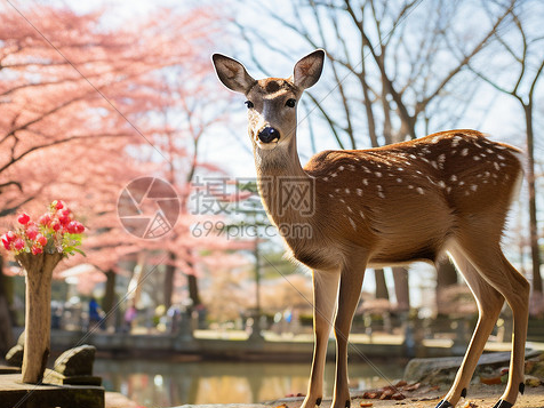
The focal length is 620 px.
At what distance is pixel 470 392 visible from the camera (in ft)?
16.0

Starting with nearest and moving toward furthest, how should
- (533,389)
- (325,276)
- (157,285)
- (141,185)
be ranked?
(325,276)
(533,389)
(141,185)
(157,285)

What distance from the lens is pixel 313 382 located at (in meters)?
3.56

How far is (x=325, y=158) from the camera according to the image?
4.09m

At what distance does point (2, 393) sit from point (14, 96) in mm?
10112

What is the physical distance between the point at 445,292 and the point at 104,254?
11.9m

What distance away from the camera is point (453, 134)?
4396mm

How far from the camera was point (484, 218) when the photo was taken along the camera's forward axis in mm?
4043

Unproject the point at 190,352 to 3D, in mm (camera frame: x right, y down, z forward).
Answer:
(-2679, 4848, 19989)

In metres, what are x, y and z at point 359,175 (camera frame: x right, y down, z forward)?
(0.53, -0.18, 3.88)

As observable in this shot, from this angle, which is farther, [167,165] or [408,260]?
[167,165]

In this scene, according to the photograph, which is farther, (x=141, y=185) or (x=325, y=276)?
(x=141, y=185)

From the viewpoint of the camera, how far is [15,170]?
597 inches

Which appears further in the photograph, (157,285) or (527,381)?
(157,285)

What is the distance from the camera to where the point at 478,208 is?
13.2ft

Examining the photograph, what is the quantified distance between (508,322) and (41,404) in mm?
17508

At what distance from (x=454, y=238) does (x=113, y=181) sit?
532 inches

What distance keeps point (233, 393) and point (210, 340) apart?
754cm

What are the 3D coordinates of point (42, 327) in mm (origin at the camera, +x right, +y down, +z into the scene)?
(-2072, 1117, 5424)

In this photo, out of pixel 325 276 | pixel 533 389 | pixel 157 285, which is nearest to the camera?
pixel 325 276

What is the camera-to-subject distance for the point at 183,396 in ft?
41.6

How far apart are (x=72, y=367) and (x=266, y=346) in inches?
582

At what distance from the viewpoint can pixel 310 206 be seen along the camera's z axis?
12.3 feet
